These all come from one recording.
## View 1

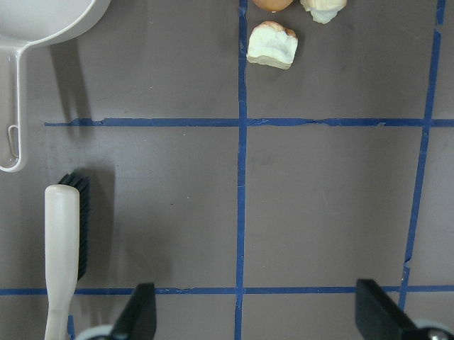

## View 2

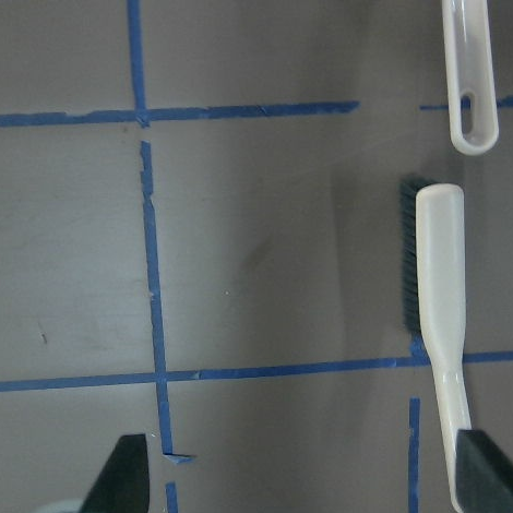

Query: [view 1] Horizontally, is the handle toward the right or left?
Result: left
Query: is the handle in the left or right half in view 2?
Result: right
